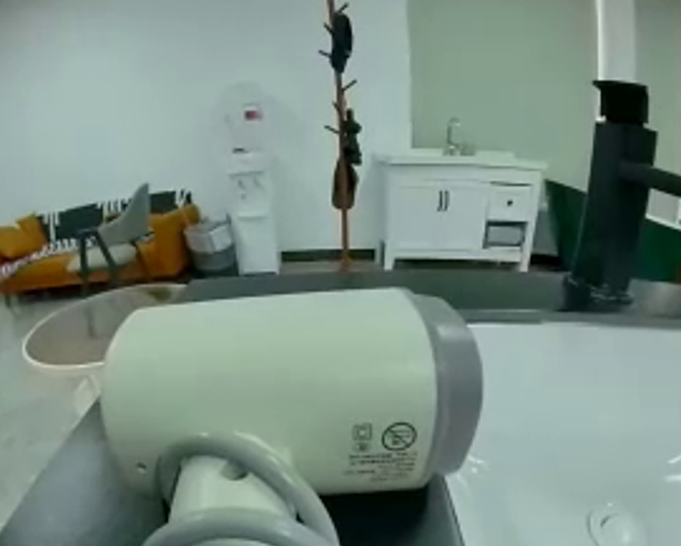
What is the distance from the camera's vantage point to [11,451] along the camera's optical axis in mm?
983

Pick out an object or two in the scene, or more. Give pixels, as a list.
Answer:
- hair dryer (287,386)

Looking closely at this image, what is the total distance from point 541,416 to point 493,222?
2.485 meters

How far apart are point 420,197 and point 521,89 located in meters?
1.292

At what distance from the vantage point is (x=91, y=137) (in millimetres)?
2565

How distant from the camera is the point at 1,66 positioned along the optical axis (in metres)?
2.262

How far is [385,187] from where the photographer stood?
2429mm

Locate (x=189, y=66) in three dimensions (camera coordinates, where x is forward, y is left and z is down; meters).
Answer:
(2.530, 0.979, -1.522)

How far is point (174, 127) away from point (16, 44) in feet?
5.092

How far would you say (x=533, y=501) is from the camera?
0.173 m

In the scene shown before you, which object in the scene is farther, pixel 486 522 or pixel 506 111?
pixel 506 111

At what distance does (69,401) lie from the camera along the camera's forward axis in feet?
4.293

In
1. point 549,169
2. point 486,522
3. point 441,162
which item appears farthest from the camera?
point 549,169

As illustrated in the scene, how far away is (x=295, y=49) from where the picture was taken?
2.581m

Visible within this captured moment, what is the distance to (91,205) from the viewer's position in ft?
8.919

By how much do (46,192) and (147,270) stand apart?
1.437 m

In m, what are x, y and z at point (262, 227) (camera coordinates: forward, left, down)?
(2.654, 0.528, -0.326)
